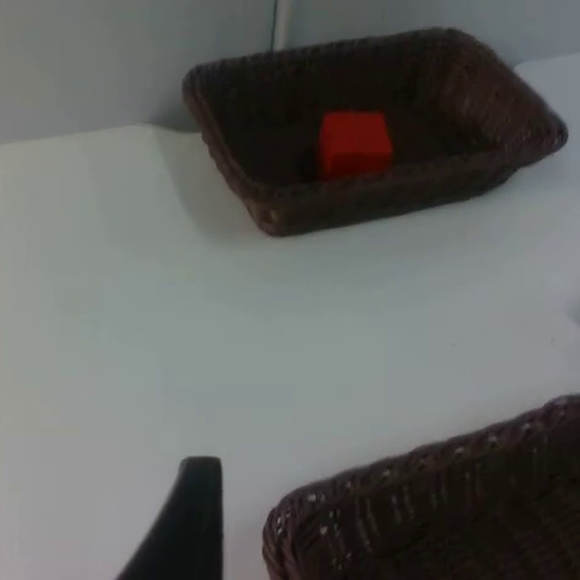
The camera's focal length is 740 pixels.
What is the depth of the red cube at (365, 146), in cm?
58.8
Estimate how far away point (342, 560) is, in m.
0.42
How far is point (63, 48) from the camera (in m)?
0.64
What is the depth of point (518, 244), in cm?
62.2
